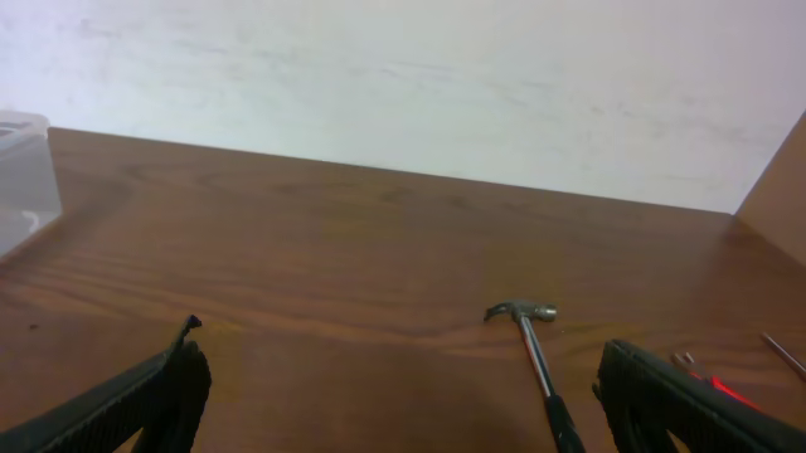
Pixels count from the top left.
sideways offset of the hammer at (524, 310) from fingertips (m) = right by 0.112
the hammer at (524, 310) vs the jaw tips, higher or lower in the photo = higher
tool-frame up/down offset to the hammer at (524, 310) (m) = down by 0.153
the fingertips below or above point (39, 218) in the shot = below
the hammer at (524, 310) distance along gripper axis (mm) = 233
